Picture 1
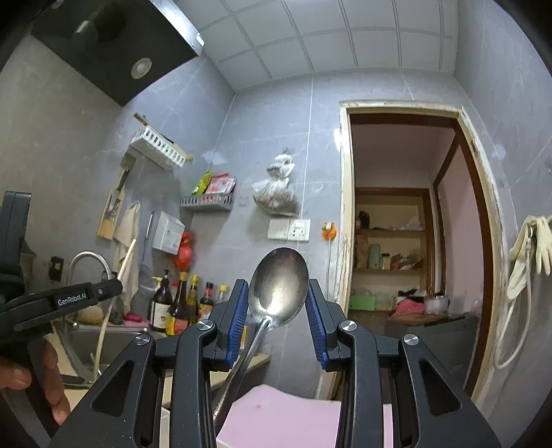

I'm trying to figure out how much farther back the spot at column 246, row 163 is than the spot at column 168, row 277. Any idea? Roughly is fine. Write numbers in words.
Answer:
one hundred ninety-seven millimetres
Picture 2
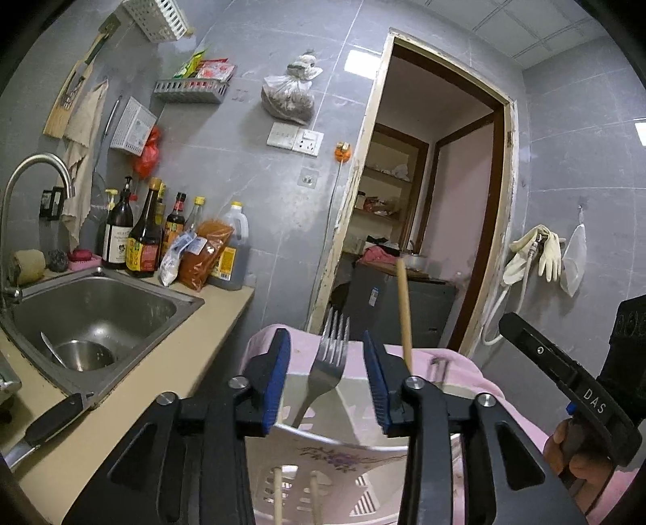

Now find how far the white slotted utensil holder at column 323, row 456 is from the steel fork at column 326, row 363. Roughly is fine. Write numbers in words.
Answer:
seventy-two millimetres
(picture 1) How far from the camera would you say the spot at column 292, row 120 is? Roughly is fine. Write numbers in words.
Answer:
one thousand forty millimetres
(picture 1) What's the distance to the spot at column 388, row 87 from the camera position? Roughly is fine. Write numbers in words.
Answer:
eight hundred eighty-one millimetres
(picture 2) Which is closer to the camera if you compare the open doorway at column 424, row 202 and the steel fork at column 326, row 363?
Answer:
the steel fork
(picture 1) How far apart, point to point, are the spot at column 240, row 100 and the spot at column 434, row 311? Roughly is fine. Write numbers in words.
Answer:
one thousand nine hundred seventy-three millimetres
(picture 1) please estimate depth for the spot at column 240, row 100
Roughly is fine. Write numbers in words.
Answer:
one thousand two hundred ninety-five millimetres
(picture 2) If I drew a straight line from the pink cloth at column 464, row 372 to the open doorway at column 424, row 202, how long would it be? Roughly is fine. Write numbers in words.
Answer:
one thousand eight hundred thirty-three millimetres
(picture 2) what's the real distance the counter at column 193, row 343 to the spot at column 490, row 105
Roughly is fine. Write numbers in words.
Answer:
one thousand six hundred twenty-six millimetres
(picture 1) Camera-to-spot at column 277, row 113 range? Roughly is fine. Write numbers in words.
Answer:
one thousand one hundred millimetres
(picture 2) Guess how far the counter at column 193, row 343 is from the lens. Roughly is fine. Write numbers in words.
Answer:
three hundred fifty-five millimetres
